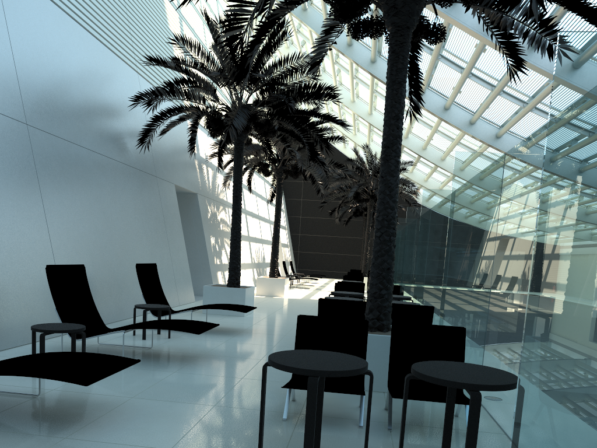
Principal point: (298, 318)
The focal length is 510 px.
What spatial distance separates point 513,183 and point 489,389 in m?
2.71

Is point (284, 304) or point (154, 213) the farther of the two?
point (284, 304)

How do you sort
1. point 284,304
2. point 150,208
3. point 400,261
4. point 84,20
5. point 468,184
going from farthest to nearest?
point 284,304
point 400,261
point 150,208
point 84,20
point 468,184

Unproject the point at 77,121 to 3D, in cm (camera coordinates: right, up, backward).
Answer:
(-406, 362, -933)

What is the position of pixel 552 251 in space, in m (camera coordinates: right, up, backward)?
(1.32, 0.35, -2.65)

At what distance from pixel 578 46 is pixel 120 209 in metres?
9.53

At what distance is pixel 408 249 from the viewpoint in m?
11.0

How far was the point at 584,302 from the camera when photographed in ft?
8.71

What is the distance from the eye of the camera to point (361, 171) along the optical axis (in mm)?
22988

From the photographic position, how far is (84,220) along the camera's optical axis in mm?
9090

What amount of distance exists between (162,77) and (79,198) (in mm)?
6979

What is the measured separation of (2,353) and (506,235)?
20.0 ft

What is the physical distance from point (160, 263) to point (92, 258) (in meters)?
3.10

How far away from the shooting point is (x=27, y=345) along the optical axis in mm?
7077

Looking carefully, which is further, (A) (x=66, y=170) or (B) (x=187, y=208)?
(B) (x=187, y=208)

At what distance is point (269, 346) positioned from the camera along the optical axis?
26.5 feet

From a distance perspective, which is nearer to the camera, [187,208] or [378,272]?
[378,272]

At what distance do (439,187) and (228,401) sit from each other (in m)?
26.4

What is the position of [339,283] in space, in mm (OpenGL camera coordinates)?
(990, 839, -12243)

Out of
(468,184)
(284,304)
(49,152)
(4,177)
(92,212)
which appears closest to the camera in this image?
(468,184)

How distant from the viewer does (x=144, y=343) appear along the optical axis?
7.74m

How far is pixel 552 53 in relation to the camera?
691 cm

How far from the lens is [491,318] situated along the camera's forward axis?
17.5ft
